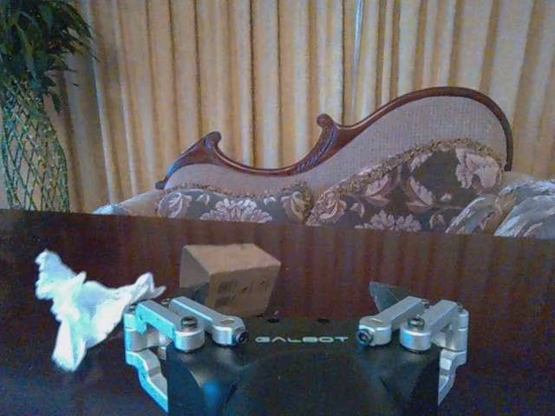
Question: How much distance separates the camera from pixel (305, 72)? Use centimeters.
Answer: The z-distance from the camera to pixel (305, 72) is 202.4 centimeters.

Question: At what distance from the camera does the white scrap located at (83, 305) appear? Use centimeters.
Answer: The camera sees the white scrap located at (83, 305) at a depth of 25.4 centimeters.

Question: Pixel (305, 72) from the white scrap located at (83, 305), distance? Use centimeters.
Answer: The 3D distance between pixel (305, 72) and the white scrap located at (83, 305) comes to 201.2 centimeters.

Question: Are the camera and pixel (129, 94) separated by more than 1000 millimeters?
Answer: yes

